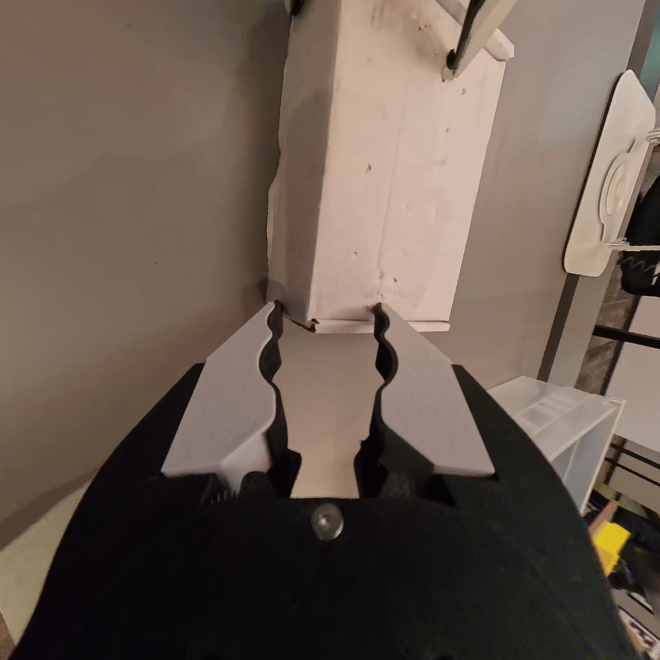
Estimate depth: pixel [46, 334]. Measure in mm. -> Roughly 121mm.
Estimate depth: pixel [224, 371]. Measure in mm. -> Roughly 87mm.
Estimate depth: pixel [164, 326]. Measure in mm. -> Roughly 144mm.
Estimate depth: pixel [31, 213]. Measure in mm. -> Roughly 109mm.
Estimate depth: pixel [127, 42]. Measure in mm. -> Roughly 111mm.
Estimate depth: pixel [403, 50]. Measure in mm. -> Roughly 119mm.
